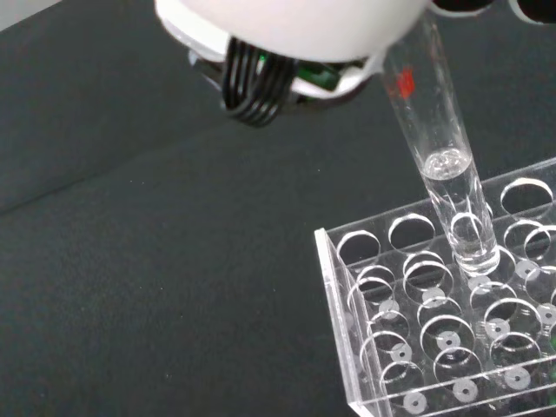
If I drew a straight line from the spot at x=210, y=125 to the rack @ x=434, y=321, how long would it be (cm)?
It comes to 24.2 centimetres.
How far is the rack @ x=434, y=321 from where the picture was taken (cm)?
Around 25.1 centimetres.
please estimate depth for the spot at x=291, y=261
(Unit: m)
About 0.322 metres.
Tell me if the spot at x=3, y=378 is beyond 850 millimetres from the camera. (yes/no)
no
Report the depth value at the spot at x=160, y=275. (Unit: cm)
Roughly 35.6 centimetres.
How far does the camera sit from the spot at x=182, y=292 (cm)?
It's about 34.1 centimetres away.
